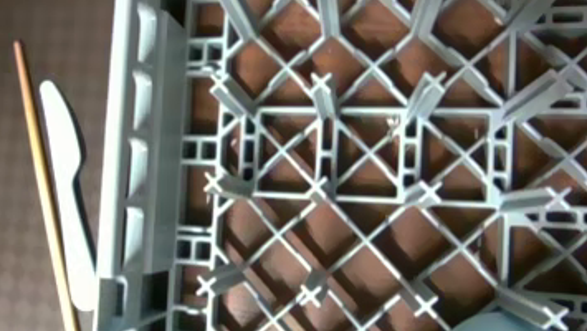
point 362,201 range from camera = 13.5 inches.
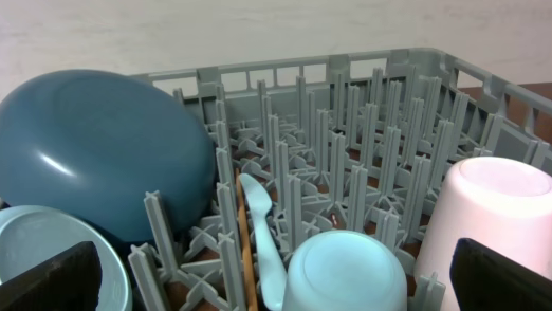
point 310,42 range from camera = 22.1 inches.
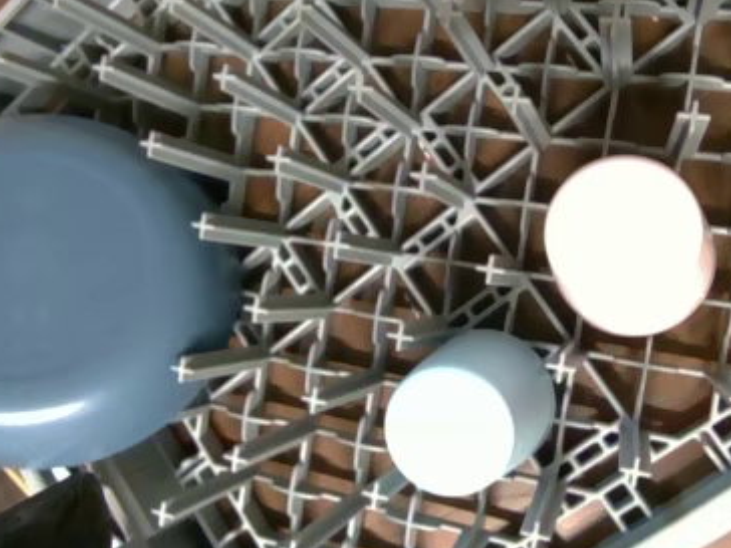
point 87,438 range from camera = 13.7 inches.
